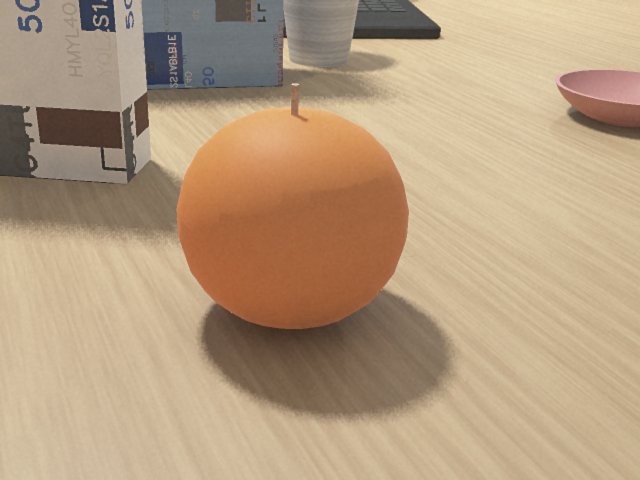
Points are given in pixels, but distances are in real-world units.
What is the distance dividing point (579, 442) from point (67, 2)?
11.42 inches

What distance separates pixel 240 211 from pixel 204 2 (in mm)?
352

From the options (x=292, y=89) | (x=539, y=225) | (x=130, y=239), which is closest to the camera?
(x=292, y=89)

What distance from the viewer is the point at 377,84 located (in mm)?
611

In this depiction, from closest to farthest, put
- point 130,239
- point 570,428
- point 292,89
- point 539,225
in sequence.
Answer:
1. point 570,428
2. point 292,89
3. point 130,239
4. point 539,225

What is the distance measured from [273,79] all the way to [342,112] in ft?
0.26

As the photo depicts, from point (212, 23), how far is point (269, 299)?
358 millimetres

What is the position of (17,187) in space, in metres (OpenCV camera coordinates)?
(-0.150, -0.026, 0.405)

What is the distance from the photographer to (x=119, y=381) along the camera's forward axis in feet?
0.85

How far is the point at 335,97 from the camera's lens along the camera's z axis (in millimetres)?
574

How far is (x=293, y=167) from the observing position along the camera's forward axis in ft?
0.82

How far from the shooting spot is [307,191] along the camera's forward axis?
0.25m

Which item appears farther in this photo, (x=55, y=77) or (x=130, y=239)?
(x=55, y=77)

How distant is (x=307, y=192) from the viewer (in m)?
0.25

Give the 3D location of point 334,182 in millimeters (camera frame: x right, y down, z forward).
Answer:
(4, -18, 251)

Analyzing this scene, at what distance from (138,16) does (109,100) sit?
0.05m

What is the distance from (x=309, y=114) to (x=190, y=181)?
0.04 m

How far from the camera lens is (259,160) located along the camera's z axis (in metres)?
0.25

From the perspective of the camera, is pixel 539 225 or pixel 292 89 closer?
pixel 292 89

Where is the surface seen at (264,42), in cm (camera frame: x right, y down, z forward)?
(-3.9, -14.0, 58.2)

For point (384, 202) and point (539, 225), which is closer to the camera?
point (384, 202)

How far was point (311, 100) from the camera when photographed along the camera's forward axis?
1.856 ft

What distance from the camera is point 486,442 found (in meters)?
0.24
